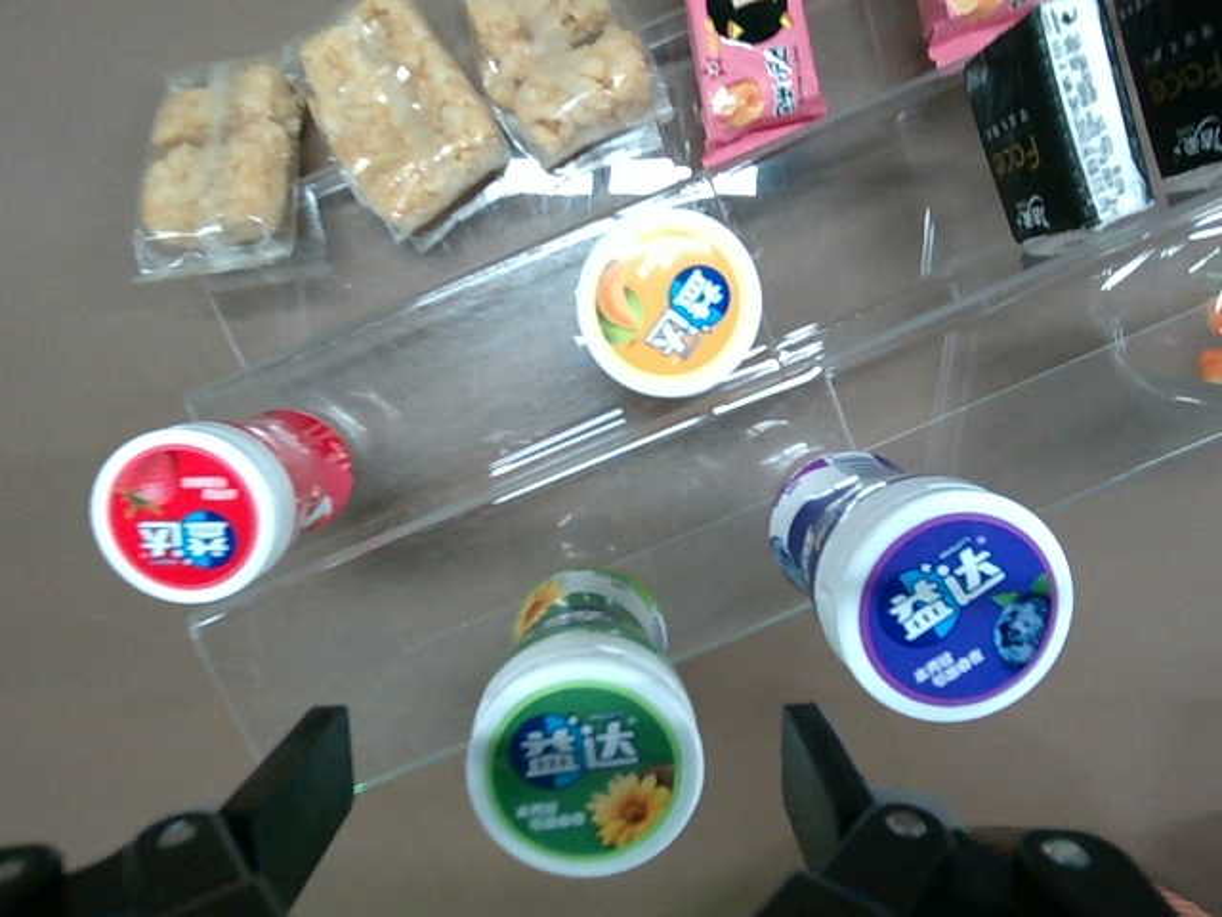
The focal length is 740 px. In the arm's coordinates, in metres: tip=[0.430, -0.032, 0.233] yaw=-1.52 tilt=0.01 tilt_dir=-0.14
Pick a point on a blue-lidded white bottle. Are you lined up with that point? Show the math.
Blue-lidded white bottle: pixel (946, 598)
Spot straight below the gripper: (576, 692)
Offset right in the image ≈ 0.083 m
Offset up in the image ≈ 0.020 m
Image right, in the arm's axes = (cos(yaw), sin(yaw)) = (cos(-1.52), sin(-1.52)) = (0.051, -0.999)
Image up, in the arm's axes = (-sin(yaw), cos(yaw)) = (0.999, 0.051)
Move = offset right * image right + offset up * image up = 0.083 * (0.051, -0.999) + 0.020 * (0.999, 0.051) = (0.024, -0.082) m
New position = tip + move = (0.430, -0.032) + (0.024, -0.082) = (0.454, -0.114) m
Length of the move = sqrt(0.024^2 + (-0.082)^2) = 0.085 m
Lined up (within 0.02 m)? 0.085 >= 0.02, so no
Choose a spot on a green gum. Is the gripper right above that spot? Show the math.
Green gum: pixel (587, 751)
Spot straight below the gripper: (576, 692)
Offset right in the image ≈ 0.002 m
Offset up in the image ≈ -0.014 m
Image right, in the arm's axes = (cos(yaw), sin(yaw)) = (cos(-1.52), sin(-1.52)) = (0.051, -0.999)
Image up, in the arm's axes = (-sin(yaw), cos(yaw)) = (0.999, 0.051)
Move = offset right * image right + offset up * image up = 0.002 * (0.051, -0.999) + (-0.014) * (0.999, 0.051) = (-0.014, -0.003) m
New position = tip + move = (0.430, -0.032) + (-0.014, -0.003) = (0.416, -0.035) m
Length of the move = sqrt((-0.014)^2 + (-0.003)^2) = 0.014 m
Lined up (within 0.02 m)? 0.014 < 0.02, so yes
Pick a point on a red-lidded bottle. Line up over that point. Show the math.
Red-lidded bottle: pixel (197, 512)
Spot straight below the gripper: (576, 692)
Offset right in the image ≈ -0.117 m
Offset up in the image ≈ 0.031 m
Image right, in the arm's axes = (cos(yaw), sin(yaw)) = (cos(-1.52), sin(-1.52)) = (0.051, -0.999)
Image up, in the arm's axes = (-sin(yaw), cos(yaw)) = (0.999, 0.051)
Move = offset right * image right + offset up * image up = -0.117 * (0.051, -0.999) + 0.031 * (0.999, 0.051) = (0.025, 0.118) m
New position = tip + move = (0.430, -0.032) + (0.025, 0.118) = (0.455, 0.086) m
Length of the move = sqrt(0.025^2 + 0.118^2) = 0.121 m
Lined up already (within 0.02 m)? 0.121 >= 0.02, so no
